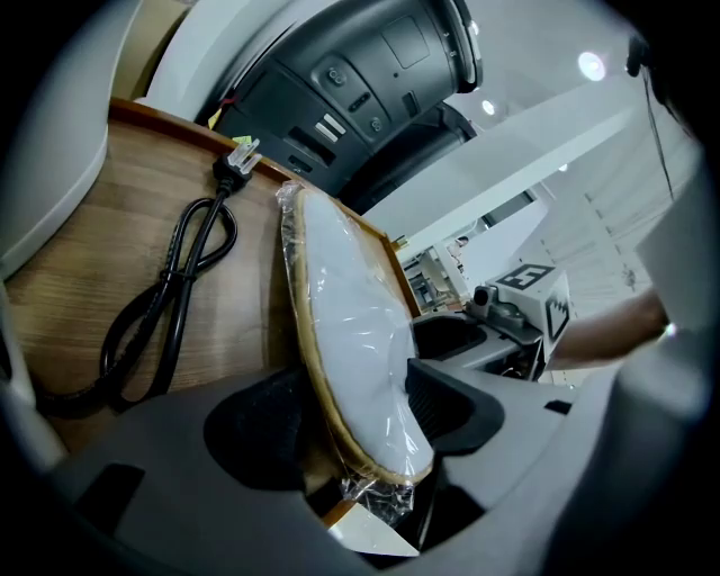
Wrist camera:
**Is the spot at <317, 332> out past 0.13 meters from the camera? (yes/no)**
no

